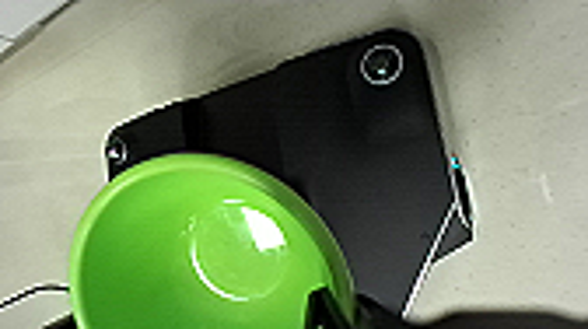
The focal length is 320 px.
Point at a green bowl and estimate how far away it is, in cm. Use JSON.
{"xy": [208, 253], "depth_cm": 17.4}
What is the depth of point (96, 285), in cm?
15.1
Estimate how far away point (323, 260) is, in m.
0.149
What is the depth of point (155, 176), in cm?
14.9
